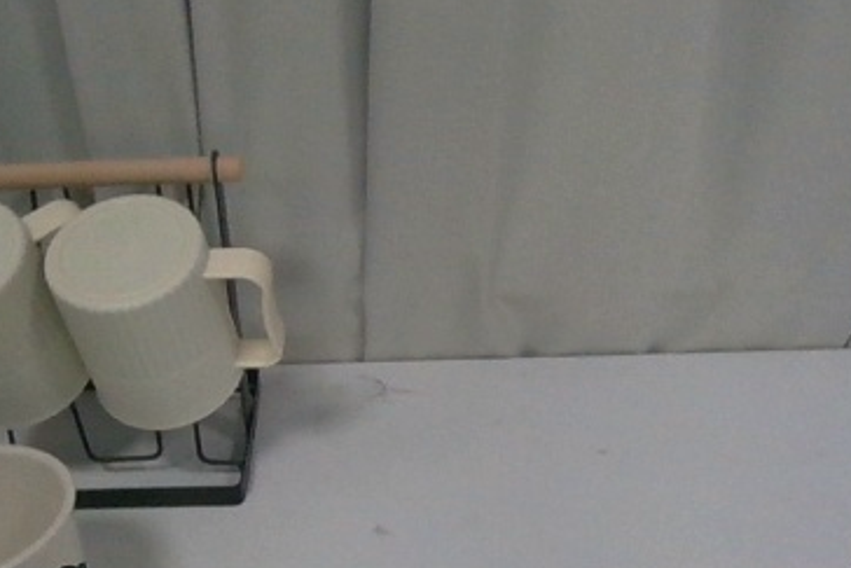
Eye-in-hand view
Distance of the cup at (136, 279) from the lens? ~418 mm
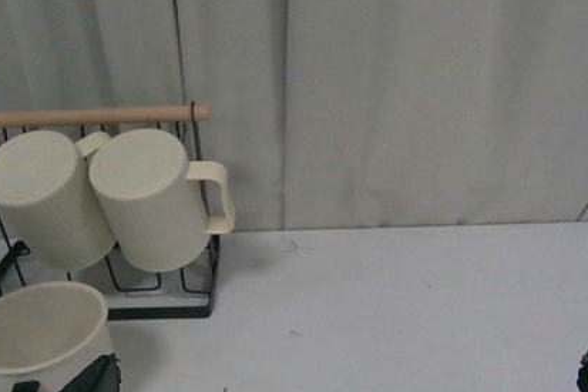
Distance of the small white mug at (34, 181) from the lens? ~418 mm
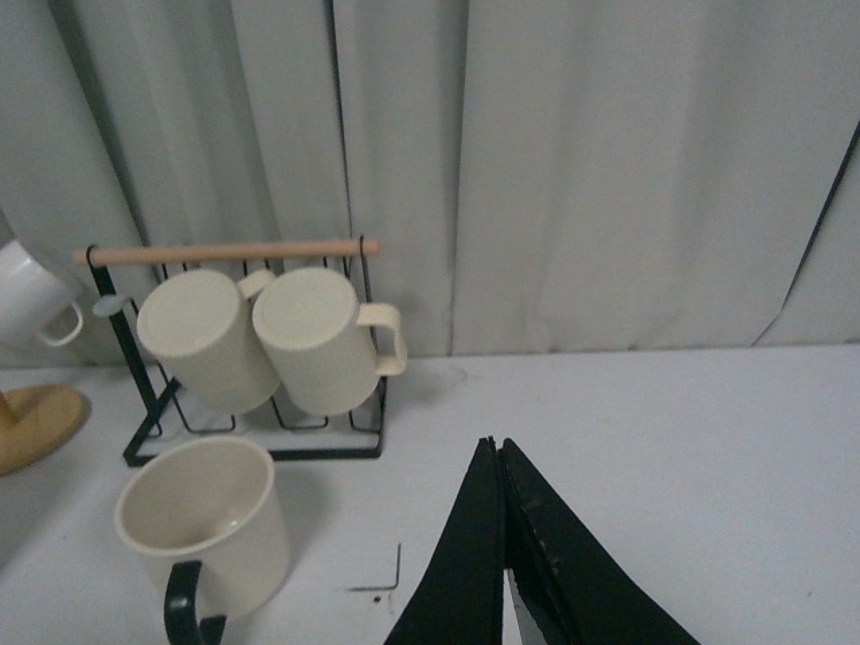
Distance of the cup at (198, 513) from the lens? ~382 mm
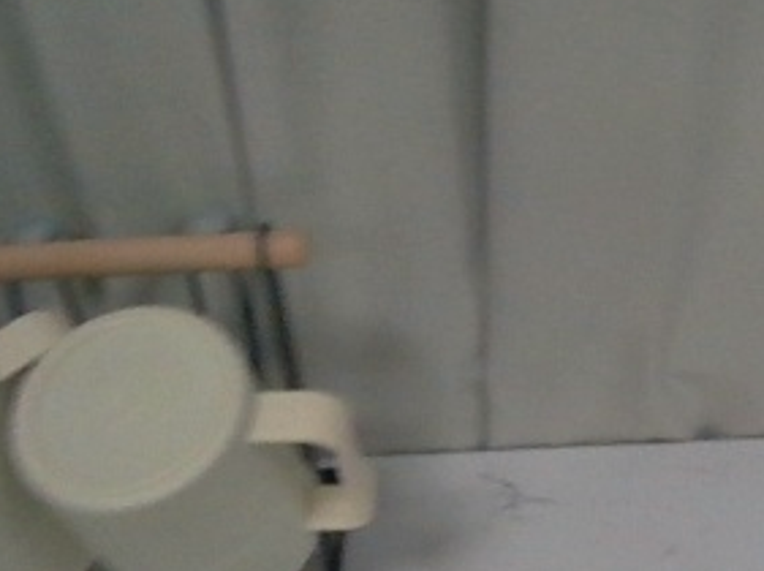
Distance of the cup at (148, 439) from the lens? ~330 mm
